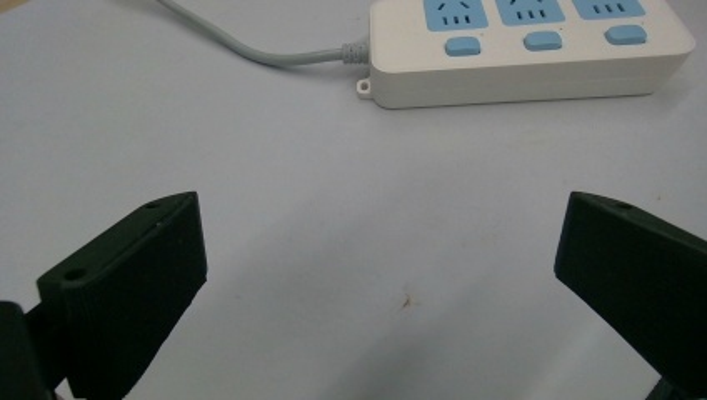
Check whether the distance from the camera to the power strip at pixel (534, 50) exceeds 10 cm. Yes.
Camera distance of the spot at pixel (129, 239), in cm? Roughly 6.8 cm from the viewpoint.
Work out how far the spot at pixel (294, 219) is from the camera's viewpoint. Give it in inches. Maybe 7.3 in.
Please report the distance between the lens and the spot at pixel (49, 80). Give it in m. Roughly 0.263 m.
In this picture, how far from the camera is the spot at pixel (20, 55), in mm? Close to 280 mm.
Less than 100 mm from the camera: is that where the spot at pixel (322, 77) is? No.
